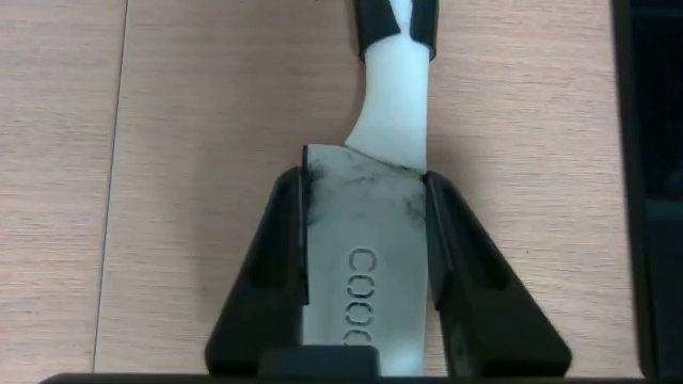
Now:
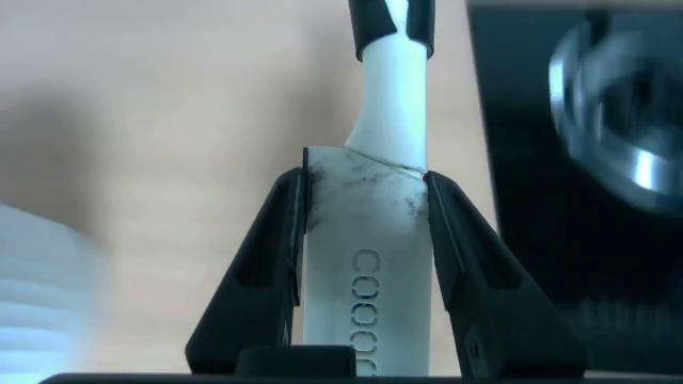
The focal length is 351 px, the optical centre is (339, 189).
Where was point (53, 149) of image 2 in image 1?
out of view
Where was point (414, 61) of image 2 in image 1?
moved
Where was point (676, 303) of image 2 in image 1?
out of view
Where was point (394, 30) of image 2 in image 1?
moved
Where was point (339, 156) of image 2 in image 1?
moved
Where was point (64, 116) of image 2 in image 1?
out of view
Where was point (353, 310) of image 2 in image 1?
moved
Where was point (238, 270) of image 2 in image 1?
on the gripper
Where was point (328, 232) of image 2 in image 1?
moved
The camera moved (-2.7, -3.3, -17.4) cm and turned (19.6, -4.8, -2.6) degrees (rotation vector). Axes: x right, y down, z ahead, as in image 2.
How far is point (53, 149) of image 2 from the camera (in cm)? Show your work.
Same point in image 1: out of view, so can't triangulate
Estimated depth ≈ 37.6 cm
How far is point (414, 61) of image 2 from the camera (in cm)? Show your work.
Same point in image 1: it moved, so can't triangulate
Estimated depth ≈ 12.9 cm
